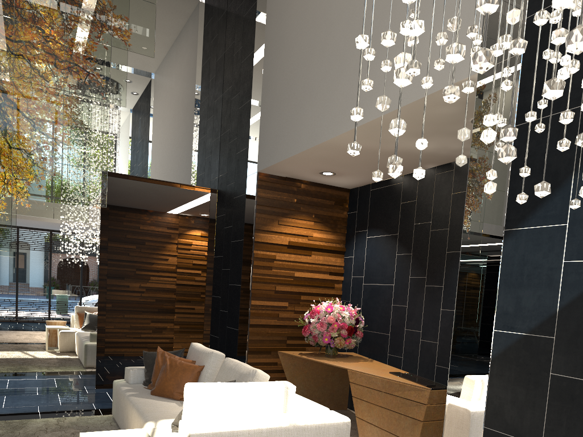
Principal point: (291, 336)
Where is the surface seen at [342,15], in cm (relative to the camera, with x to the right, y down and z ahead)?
(43, -274, 418)

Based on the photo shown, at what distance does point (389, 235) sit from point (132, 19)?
365cm

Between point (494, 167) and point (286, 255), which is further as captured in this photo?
point (286, 255)

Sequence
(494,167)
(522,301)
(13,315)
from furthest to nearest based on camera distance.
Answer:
1. (13,315)
2. (494,167)
3. (522,301)

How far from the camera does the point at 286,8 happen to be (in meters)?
5.12

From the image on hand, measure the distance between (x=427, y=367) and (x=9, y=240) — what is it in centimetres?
446

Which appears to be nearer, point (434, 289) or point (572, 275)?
point (572, 275)

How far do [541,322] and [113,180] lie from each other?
6027mm

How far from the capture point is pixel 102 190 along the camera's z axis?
5363 millimetres

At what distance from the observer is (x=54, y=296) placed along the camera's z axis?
6089 millimetres

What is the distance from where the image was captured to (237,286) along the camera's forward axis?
6185mm

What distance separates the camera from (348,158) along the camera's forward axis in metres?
4.89

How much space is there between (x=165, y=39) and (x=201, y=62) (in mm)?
520

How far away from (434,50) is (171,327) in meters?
7.53

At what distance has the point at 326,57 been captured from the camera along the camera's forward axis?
4.39 m

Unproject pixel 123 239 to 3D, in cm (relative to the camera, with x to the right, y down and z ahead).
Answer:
(-314, -181, 916)

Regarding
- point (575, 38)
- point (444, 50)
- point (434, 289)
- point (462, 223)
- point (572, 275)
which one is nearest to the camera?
point (575, 38)

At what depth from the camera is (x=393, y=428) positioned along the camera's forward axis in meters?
4.21

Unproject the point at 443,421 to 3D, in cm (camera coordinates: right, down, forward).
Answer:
(124, 70, 402)

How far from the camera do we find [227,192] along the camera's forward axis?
656 cm

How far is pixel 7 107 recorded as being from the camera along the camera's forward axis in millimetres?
4873

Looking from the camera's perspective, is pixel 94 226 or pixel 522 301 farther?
pixel 94 226

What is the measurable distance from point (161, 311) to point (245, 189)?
4.33m
